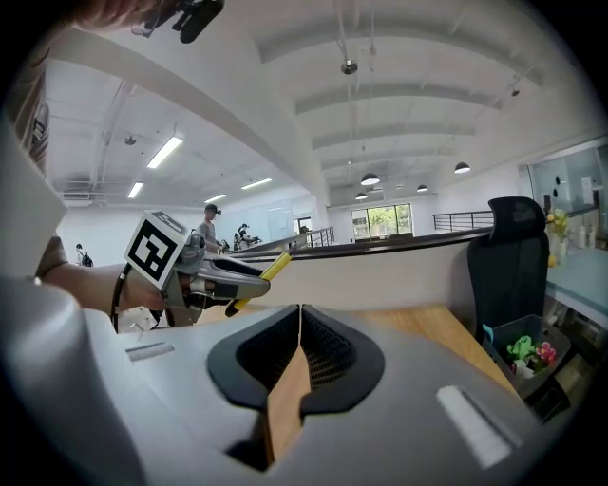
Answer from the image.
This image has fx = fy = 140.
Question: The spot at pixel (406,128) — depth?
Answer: 305 cm

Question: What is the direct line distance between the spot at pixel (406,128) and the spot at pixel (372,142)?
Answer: 113 cm

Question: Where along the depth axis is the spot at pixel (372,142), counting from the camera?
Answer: 386 cm

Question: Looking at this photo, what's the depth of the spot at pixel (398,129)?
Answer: 312 cm

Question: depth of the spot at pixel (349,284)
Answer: 55 cm

